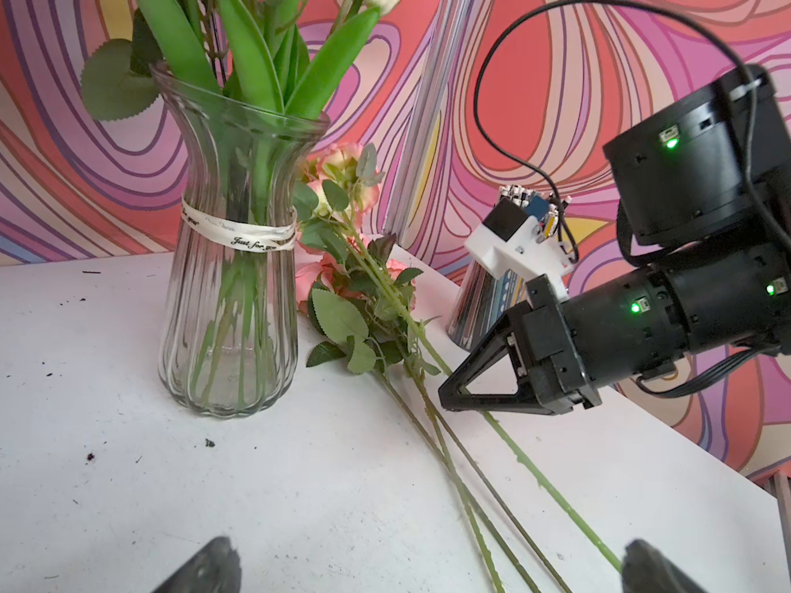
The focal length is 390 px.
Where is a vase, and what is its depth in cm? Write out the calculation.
Location: (229, 340)
Edge pixels: (240, 102), (247, 415)
Apparent size = √((247 - 240)² + (415 - 102)²) = 313 px
Real size ≈ 20.5 cm
Depth = focal length × real size / apparent size = 390 × 20.5 / 313 = 25.5 cm
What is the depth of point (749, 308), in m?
0.205
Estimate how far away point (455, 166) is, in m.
0.714
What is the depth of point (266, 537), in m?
0.249
